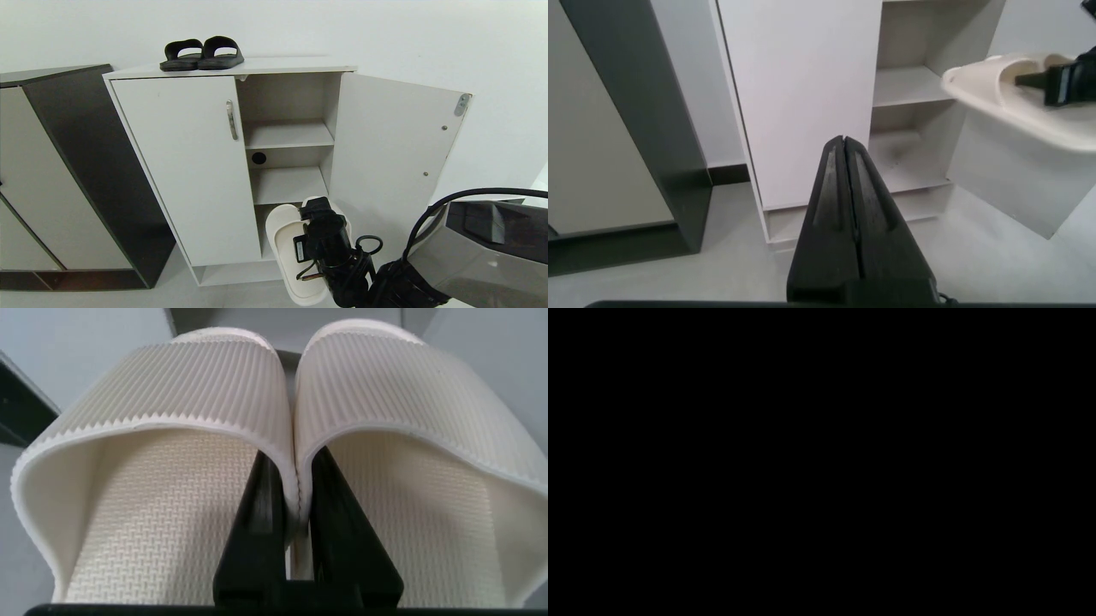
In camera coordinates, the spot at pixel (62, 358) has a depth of 31.7 cm.
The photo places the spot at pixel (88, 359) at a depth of 31.5 cm.
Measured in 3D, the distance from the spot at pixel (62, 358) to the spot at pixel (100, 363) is 4.4 cm.
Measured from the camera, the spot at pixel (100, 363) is 31.8 cm away.
